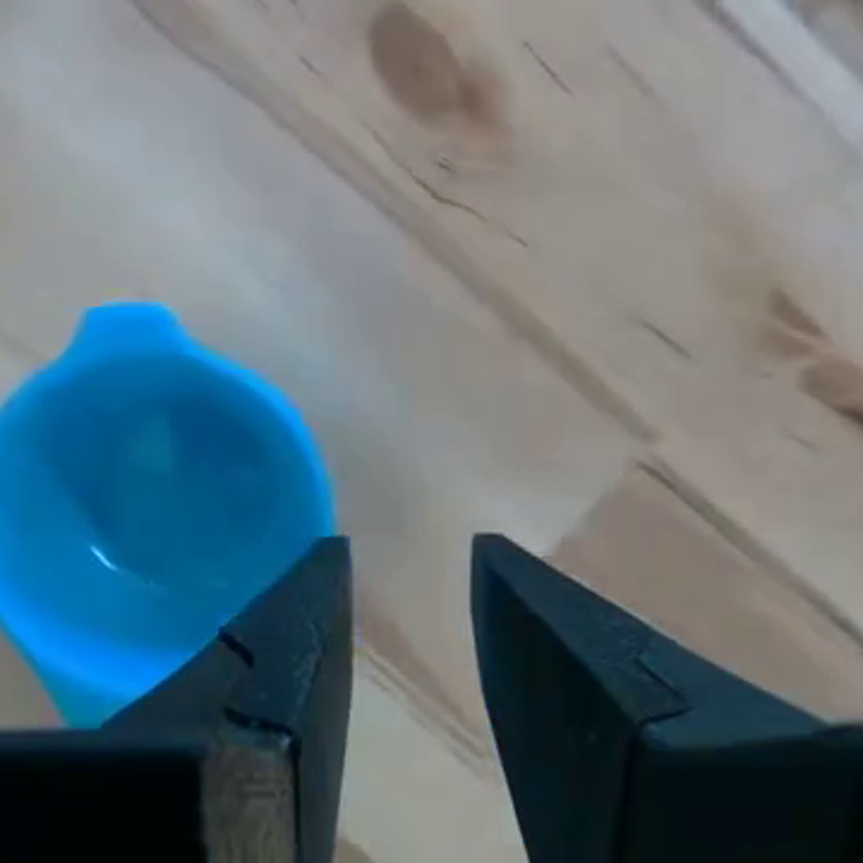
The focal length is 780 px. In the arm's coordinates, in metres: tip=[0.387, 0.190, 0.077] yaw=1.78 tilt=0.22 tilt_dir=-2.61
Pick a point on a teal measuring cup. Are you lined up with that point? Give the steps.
Teal measuring cup: at (140, 516)
Where the gripper would land: (413, 458)
Error right in the image ≈ -0.060 m
Error up in the image ≈ -0.010 m
Image right, in the arm's axes = (cos(yaw), sin(yaw)) = (cos(1.78), sin(1.78)) = (-0.208, 0.978)
Image up, in the arm's axes = (-sin(yaw), cos(yaw)) = (-0.978, -0.208)
Move = error right · image right + error up · image up = -0.060 · (-0.208, 0.978) + (-0.010) · (-0.978, -0.208) = (0.022, -0.057) m
New position = tip + move = (0.387, 0.190) + (0.022, -0.057) = (0.409, 0.133) m
Distance to move = √(0.022² + (-0.057)²) = 0.061 m
Lined up (within 0.02 m)? 0.061 ≥ 0.02, so no
